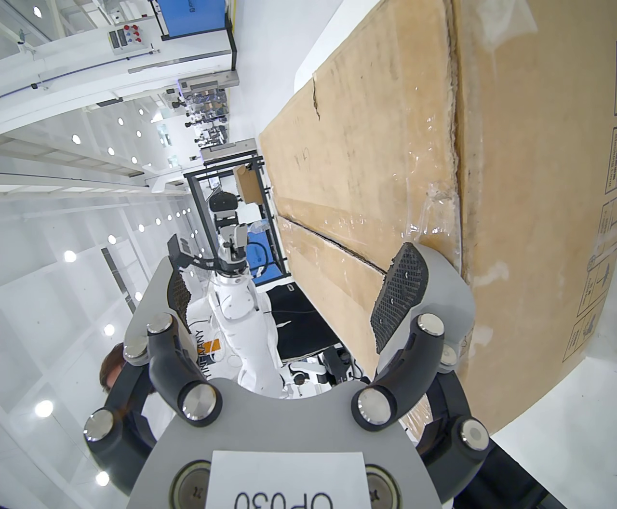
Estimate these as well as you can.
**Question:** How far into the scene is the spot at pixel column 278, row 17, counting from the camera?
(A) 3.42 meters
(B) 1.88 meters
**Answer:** B

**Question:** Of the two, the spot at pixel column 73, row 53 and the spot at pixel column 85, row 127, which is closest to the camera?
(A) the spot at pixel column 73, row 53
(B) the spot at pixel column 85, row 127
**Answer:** A

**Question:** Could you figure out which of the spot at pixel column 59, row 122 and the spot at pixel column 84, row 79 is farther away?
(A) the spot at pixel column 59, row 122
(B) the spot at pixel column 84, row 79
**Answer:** A

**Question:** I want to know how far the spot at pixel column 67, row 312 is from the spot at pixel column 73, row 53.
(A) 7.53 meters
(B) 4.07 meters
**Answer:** B

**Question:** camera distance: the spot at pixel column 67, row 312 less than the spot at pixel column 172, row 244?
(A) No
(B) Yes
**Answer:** A

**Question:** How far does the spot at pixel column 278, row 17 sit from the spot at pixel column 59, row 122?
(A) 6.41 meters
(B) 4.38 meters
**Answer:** B

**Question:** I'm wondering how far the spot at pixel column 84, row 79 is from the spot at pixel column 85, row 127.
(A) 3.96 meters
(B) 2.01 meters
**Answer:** B

